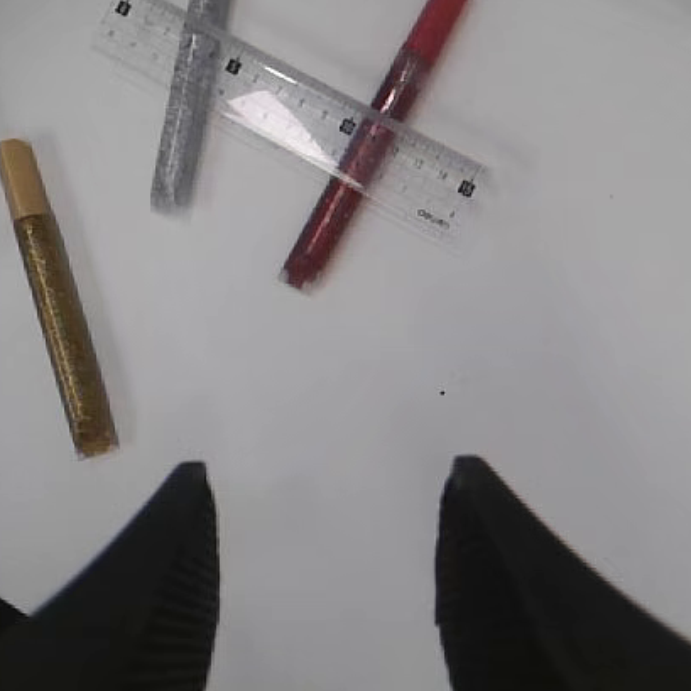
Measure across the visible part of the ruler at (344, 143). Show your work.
True size ≈ 16.2 cm
Edges: (104, 19), (476, 212)
Size in the image = √((476 - 104)² + (212 - 19)²) = 419 px
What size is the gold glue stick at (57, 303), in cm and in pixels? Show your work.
True size ≈ 13.0 cm
Edges: (11, 139), (99, 452)
Size in the image = √((99 - 11)² + (452 - 139)²) = 325 px
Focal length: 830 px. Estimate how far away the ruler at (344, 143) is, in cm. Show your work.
Distance = focal length × true size / size in the image = 830 × 16.2 / 419 = 32.1 cm
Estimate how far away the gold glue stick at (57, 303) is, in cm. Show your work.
Distance = focal length × true size / size in the image = 830 × 13.0 / 325 = 33.2 cm
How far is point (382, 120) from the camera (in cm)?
30.6
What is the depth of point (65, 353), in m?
0.324
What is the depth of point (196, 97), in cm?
31.8
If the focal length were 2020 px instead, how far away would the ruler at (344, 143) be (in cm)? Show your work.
Distance = focal length × true size / size in the image = 2020 × 16.2 / 419 = 78.1 cm
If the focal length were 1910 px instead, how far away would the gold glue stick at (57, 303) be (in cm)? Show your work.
Distance = focal length × true size / size in the image = 1910 × 13.0 / 325 = 76.4 cm
